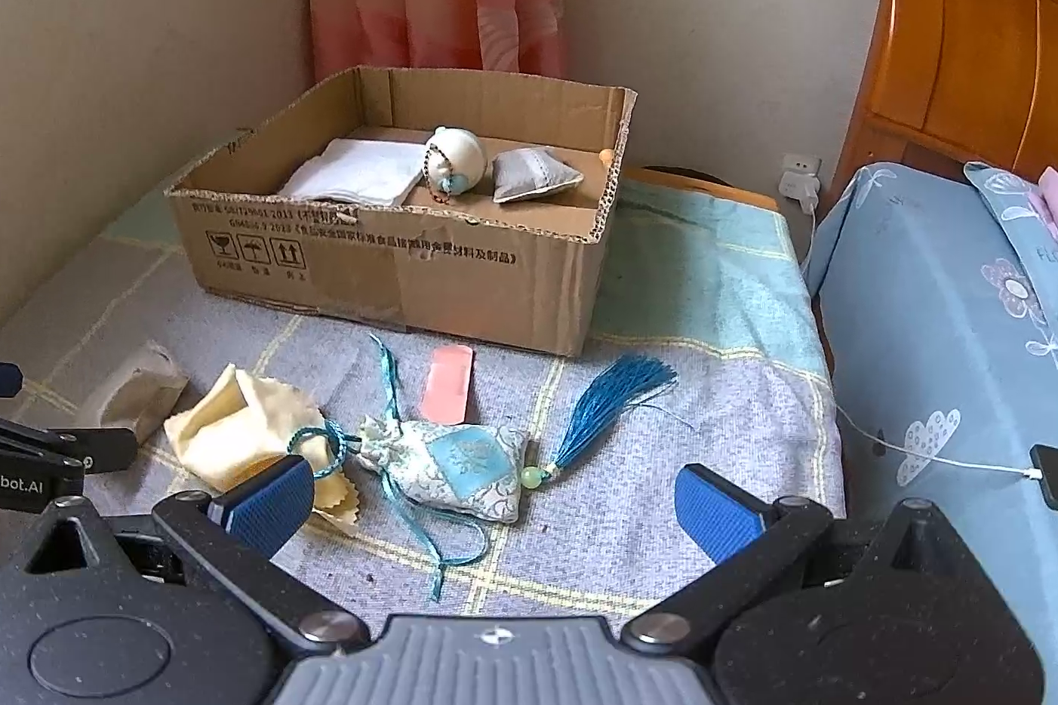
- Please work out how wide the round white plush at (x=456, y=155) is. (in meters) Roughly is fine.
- It's about 0.04 m across.
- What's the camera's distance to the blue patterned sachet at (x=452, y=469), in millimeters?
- 227 mm or so.
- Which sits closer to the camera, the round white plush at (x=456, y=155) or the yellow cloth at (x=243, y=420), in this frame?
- The yellow cloth is closer to the camera.
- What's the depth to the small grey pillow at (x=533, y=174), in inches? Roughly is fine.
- About 15 in from the camera.
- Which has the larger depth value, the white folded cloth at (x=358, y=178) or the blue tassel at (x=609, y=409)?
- The white folded cloth, I'd say.
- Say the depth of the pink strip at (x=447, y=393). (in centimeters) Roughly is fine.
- 27 cm from the camera.
